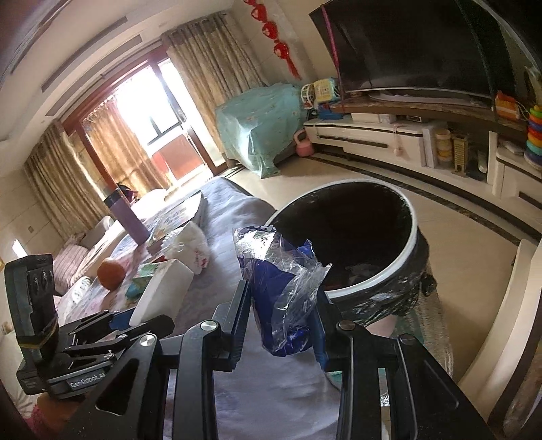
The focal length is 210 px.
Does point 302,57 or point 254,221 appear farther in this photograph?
point 302,57

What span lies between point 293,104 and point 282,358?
1949 millimetres

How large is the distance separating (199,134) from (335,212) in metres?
2.71

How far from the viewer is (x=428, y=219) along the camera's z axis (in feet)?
2.49

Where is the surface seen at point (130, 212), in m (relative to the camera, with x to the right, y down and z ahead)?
(-0.461, -0.058, 0.560)

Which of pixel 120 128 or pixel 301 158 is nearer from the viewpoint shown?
pixel 301 158

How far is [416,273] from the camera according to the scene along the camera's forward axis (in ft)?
0.52

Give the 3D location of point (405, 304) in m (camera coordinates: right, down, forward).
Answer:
(0.138, 0.078, 0.177)

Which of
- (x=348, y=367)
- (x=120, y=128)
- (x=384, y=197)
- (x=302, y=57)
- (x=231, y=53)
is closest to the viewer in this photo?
(x=348, y=367)

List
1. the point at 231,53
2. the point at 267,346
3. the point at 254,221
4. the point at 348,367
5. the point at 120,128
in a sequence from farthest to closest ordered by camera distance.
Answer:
the point at 120,128, the point at 231,53, the point at 254,221, the point at 267,346, the point at 348,367

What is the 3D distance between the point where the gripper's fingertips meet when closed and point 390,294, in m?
0.11

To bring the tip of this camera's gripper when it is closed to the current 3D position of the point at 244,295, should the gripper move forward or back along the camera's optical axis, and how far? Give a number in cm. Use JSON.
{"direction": "back", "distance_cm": 2.1}

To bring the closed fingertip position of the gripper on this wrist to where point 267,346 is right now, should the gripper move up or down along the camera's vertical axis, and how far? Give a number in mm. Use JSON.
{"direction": "down", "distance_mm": 30}

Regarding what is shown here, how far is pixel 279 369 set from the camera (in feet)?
0.54

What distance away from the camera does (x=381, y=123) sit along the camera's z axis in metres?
1.00

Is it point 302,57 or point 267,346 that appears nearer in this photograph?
point 267,346

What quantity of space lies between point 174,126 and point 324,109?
115.56 inches

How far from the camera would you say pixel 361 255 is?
32.0 cm

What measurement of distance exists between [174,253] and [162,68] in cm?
296.5

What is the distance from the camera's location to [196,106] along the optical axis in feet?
7.04

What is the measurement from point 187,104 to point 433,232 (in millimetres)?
2854

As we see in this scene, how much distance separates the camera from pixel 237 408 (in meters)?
0.14

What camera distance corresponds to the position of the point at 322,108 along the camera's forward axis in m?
1.46

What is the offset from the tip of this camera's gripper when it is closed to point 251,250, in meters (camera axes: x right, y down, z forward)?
(-0.015, -0.023, 0.002)

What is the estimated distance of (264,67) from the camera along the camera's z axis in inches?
83.93

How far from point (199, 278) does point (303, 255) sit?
234 mm

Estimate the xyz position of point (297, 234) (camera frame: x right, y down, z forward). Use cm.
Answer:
(3.8, 0.7, 32.7)
